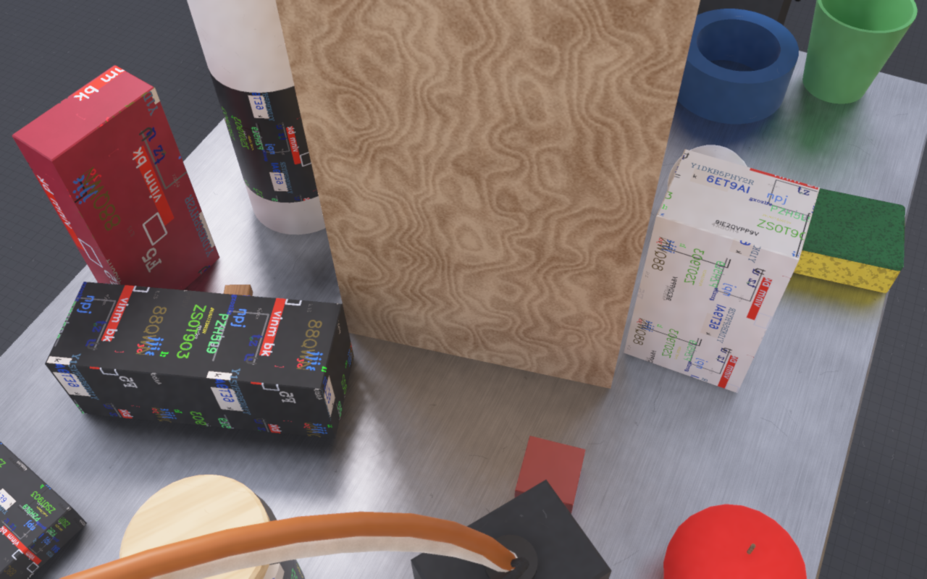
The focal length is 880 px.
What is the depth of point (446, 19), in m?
0.423
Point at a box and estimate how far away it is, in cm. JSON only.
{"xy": [205, 358], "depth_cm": 58.7}
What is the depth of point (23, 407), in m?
0.647
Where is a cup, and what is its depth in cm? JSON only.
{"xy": [852, 49], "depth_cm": 76.9}
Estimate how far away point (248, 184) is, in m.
0.714
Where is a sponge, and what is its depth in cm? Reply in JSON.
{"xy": [854, 241], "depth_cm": 68.2}
